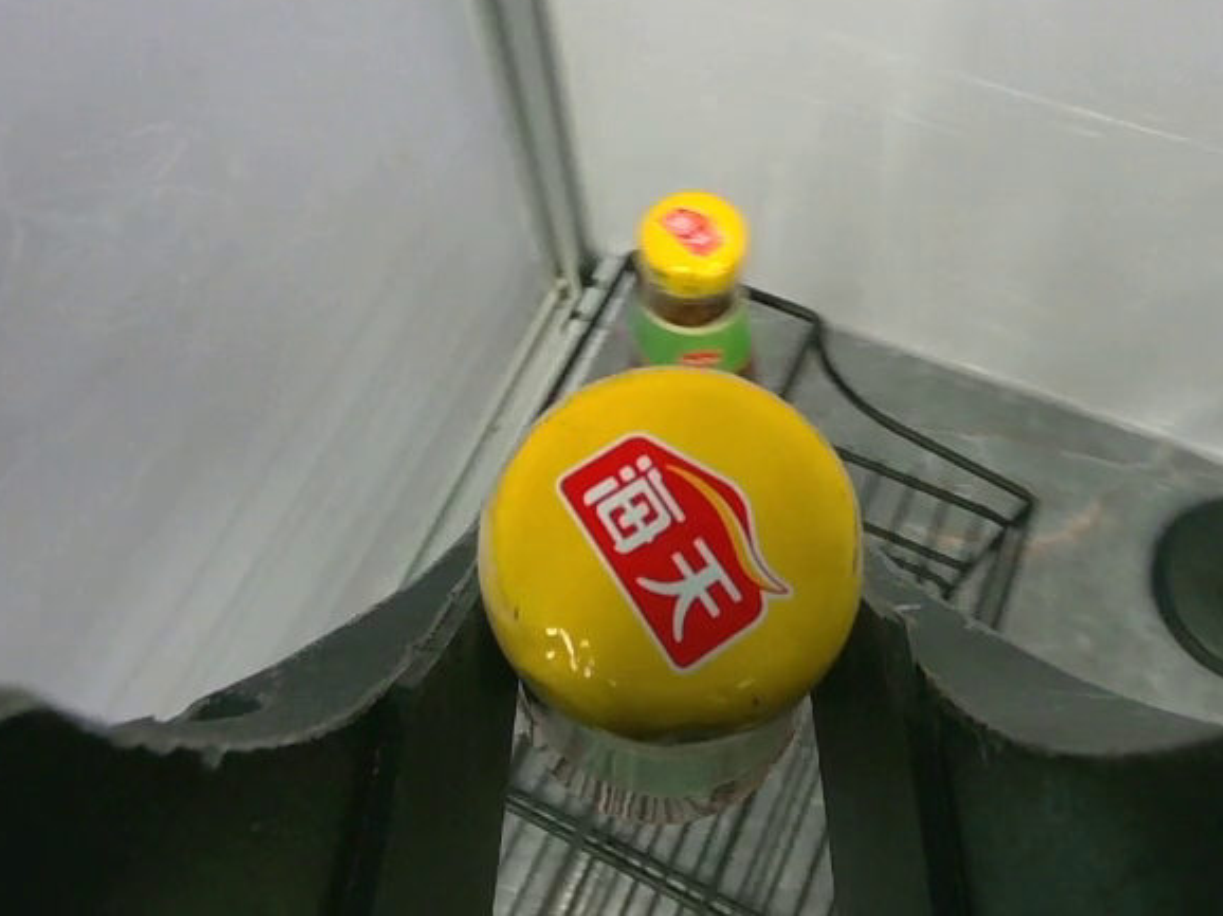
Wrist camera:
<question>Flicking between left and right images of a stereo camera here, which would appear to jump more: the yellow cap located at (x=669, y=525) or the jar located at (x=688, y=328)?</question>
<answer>The yellow cap</answer>
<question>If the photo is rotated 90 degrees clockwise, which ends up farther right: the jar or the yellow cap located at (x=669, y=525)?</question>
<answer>The jar</answer>
